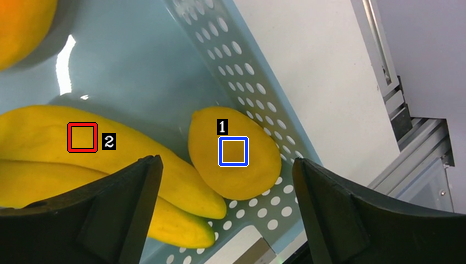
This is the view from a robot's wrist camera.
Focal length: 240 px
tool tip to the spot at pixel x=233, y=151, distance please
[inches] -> 1.0
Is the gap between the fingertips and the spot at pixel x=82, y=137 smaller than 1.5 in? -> no
